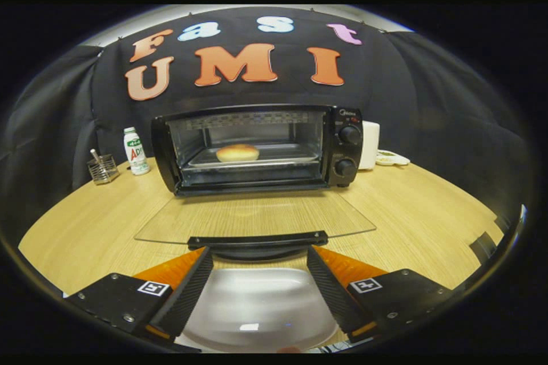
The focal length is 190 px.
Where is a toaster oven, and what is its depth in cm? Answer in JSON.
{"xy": [303, 138], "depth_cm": 40.7}
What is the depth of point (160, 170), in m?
0.31
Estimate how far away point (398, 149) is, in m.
0.82
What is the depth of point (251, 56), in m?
0.62
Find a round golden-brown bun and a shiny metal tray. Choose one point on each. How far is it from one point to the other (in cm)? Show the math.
Round golden-brown bun: pixel (237, 152), depth ≈ 33.4 cm
Shiny metal tray: pixel (278, 152), depth ≈ 39.5 cm
Gap across the image ≈ 8.2 cm
Depth gap = 39.5 - 33.4 = 6.1 cm
Total distance = √(gap across the image² + depth gap²) = √(8.2² + 6.1²) = 10.2 cm
